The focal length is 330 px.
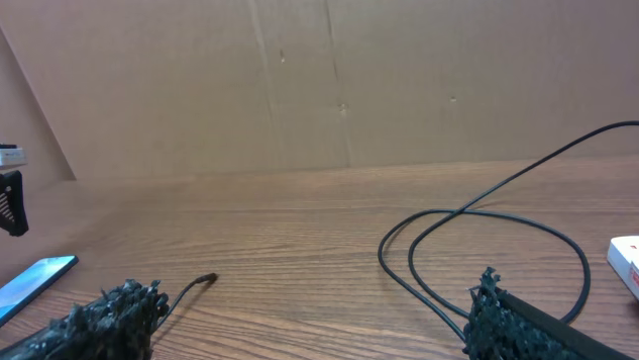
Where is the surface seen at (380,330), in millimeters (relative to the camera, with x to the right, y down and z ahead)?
(56, 139, 304)

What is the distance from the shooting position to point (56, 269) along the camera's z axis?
0.487m

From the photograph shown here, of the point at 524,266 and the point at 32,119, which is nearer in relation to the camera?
the point at 524,266

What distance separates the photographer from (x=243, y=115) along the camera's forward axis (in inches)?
26.86

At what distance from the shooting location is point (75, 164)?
0.903m

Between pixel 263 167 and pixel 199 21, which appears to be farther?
pixel 263 167

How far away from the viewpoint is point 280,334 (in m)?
0.320

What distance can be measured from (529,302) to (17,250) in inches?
31.87

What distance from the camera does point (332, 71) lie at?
591mm

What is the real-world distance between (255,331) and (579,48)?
57.6 cm

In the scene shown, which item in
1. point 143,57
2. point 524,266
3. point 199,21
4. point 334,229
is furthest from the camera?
point 143,57

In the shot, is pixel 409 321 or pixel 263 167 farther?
pixel 263 167

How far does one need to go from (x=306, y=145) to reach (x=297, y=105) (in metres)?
0.081

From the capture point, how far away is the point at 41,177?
91.0cm

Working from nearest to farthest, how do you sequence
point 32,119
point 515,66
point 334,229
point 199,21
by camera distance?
point 334,229 → point 515,66 → point 199,21 → point 32,119

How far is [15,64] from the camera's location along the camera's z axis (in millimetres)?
809

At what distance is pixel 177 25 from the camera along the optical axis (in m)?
0.640

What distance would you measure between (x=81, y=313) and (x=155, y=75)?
0.747 metres

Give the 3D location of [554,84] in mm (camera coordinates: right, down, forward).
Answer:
(360, -146, 501)

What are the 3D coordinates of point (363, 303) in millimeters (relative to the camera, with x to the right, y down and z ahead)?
(46, 127, 337)

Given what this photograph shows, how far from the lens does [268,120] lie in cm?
67.2

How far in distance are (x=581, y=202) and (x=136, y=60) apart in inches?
32.93

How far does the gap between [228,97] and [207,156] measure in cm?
15.8
